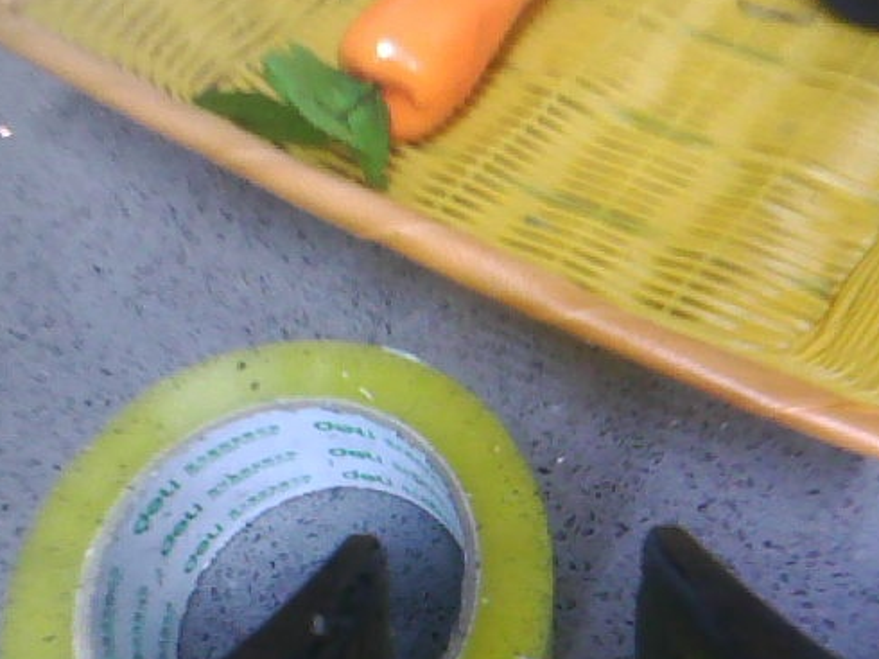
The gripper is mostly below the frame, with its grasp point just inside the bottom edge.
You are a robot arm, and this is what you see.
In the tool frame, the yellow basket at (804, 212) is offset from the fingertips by 9 centimetres right, 3 centimetres up and 17 centimetres forward.
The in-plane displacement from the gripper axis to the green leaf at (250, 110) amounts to 7 centimetres left and 6 centimetres up.
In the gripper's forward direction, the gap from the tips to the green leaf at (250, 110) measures 16 centimetres.
